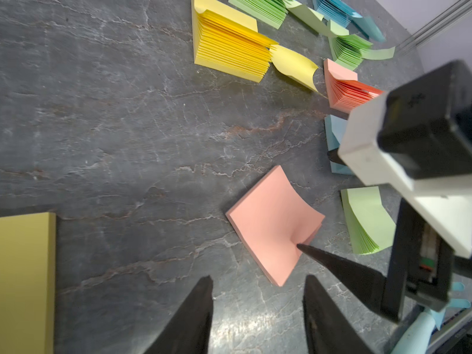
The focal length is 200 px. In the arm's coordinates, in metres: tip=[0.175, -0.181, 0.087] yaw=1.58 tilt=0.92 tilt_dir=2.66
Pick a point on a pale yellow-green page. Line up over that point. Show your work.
Pale yellow-green page: at (18, 316)
Going straight down, the gripper lands at: (203, 270)
Offset right in the image ≈ -0.095 m
Offset up in the image ≈ -0.013 m
Image right, in the arm's axes = (cos(yaw), sin(yaw)) = (cos(1.58), sin(1.58)) = (-0.009, 1.000)
Image up, in the arm's axes = (-sin(yaw), cos(yaw)) = (-1.000, -0.009)
Move = offset right * image right + offset up * image up = -0.095 * (-0.009, 1.000) + (-0.013) * (-1.000, -0.009) = (0.014, -0.095) m
Target = tip + move = (0.175, -0.181) + (0.014, -0.095) = (0.189, -0.276) m
Length of the move = sqrt(0.014^2 + (-0.095)^2) = 0.096 m
Lined up before the move (within 0.02 m)? 0.096 >= 0.02, so no
